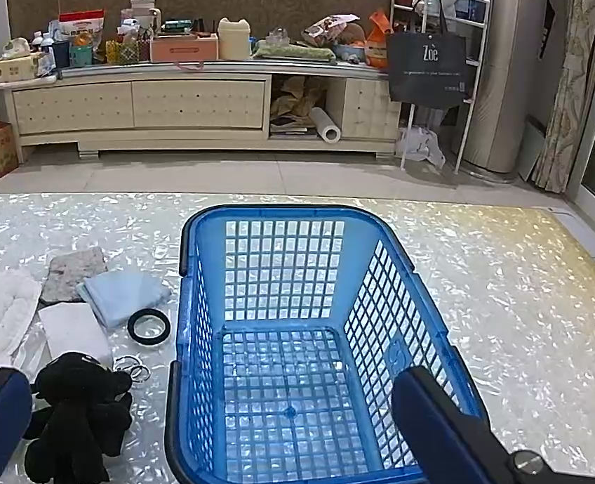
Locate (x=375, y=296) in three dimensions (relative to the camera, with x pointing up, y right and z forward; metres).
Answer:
(-0.046, 0.069, 0.371)

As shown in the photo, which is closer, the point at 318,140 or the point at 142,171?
the point at 142,171

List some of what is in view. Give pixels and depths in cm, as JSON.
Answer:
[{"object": "blue basket", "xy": [386, 301], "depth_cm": 35.4}]

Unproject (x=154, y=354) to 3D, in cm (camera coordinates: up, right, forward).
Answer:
(-10.8, -13.5, 38.5)

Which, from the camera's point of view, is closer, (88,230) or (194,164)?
(88,230)

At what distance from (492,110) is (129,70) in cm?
156.4

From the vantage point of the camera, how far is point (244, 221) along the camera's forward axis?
1.207 ft

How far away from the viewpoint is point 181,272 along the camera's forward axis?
300mm

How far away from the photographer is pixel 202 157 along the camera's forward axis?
172.6 centimetres

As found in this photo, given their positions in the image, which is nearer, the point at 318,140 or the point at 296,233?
the point at 296,233

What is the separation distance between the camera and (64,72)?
4.641ft

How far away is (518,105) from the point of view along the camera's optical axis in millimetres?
1789

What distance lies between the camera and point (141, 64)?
1475 mm

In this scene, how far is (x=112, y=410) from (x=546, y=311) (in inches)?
20.63

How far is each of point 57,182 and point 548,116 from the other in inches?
88.12

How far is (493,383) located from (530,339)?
0.332 feet

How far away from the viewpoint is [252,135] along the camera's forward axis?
5.659ft

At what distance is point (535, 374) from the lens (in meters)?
0.414
